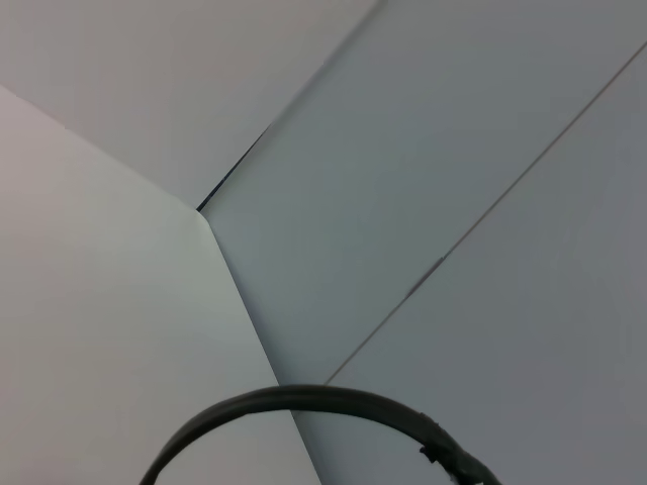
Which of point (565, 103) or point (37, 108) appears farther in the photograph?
point (37, 108)

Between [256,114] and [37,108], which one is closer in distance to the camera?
[37,108]

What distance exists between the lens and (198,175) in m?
0.83

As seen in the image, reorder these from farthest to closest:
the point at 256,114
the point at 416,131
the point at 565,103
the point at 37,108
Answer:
the point at 256,114 > the point at 37,108 > the point at 416,131 > the point at 565,103

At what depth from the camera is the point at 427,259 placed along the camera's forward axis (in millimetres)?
556

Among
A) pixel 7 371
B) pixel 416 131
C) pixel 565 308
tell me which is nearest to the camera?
pixel 7 371

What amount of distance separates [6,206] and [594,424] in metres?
0.46

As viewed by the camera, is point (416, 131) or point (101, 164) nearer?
point (416, 131)

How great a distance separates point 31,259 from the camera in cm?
45.7

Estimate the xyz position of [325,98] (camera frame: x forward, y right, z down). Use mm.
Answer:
(783, -7, -186)

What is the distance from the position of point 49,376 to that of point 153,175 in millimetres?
475

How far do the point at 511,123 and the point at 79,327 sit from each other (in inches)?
15.75

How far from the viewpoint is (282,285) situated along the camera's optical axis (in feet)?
2.23

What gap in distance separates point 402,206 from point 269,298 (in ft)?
0.62

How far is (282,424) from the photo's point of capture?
54.3 centimetres

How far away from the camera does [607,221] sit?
0.46 metres

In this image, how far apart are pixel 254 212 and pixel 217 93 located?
0.518 ft

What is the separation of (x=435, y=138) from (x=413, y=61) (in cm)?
12.7

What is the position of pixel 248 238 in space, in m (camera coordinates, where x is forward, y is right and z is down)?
(0.764, -0.103, -0.006)

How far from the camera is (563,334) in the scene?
441mm

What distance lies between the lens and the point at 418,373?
510mm

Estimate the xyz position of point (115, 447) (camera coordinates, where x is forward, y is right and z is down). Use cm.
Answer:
(36.5, -12.7, 12.0)

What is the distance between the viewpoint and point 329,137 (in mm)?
742
